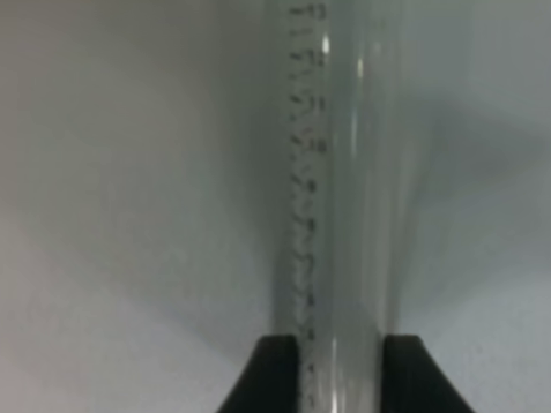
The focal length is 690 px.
The point at column 514, row 160 is how far from the camera in centimeters? Format: JSON
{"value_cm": 12.8}
The point at column 494, row 163 — depth in centimeters? Format: JSON
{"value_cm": 12.8}
Tell me how far it is between the point at column 39, row 335 and the point at column 494, row 163. Use centimeters. Format: JSON
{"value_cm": 9.4}
I'm wondering how far the point at column 514, row 160 is from the point at column 209, row 348. Use centimeters. Format: JSON
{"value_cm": 6.9}
